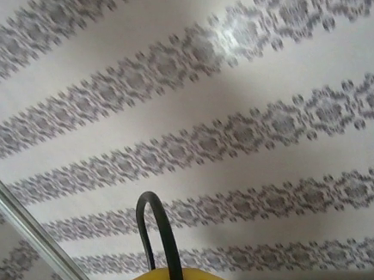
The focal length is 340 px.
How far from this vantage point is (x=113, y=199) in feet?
2.269

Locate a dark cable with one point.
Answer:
(168, 236)

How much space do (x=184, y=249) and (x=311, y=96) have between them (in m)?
0.426

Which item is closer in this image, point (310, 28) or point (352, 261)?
point (310, 28)

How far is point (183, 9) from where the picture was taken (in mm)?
432

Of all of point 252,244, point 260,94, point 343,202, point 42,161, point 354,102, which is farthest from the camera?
point 42,161

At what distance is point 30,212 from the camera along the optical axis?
838mm

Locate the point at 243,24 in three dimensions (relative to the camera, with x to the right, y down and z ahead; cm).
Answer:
(6.8, -13.8, 41.7)

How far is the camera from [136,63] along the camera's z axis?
0.497 meters

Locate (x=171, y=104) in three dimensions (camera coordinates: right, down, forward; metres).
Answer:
(-0.024, -0.053, 0.516)

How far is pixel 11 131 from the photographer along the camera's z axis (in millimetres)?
678

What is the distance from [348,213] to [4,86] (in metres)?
0.625

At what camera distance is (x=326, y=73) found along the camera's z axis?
416mm

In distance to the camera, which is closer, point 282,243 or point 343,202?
point 343,202

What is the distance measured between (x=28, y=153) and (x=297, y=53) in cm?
56.4

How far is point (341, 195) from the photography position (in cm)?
50.2

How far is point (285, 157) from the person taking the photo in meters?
0.500

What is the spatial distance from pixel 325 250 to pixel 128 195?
37.3cm
